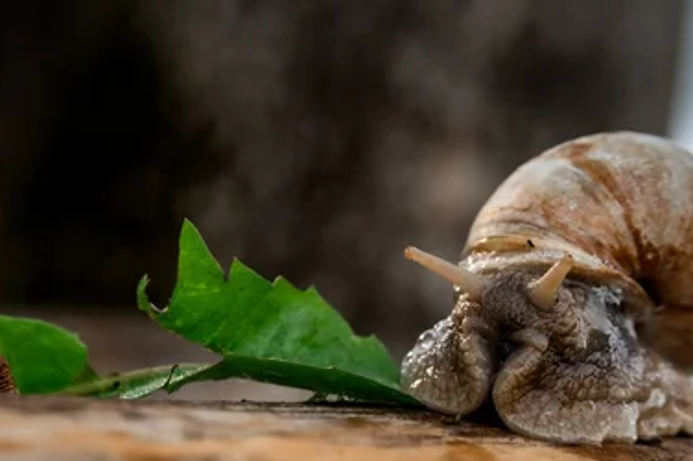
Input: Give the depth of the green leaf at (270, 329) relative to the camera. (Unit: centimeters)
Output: about 21.0 centimeters
